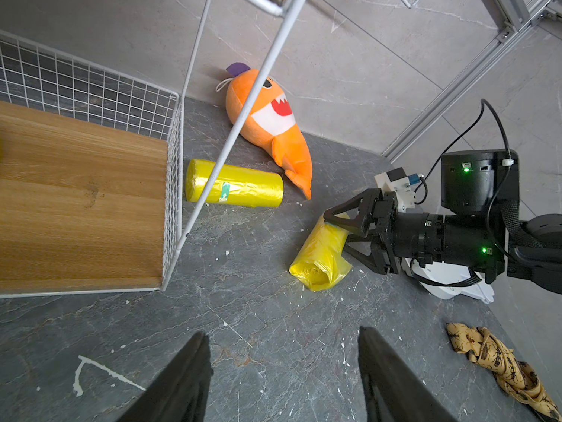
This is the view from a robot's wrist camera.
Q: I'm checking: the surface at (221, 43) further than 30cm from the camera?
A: yes
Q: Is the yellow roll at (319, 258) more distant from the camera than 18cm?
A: yes
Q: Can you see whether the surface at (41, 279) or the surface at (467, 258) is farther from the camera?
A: the surface at (467, 258)
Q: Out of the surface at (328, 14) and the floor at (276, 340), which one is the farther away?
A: the surface at (328, 14)
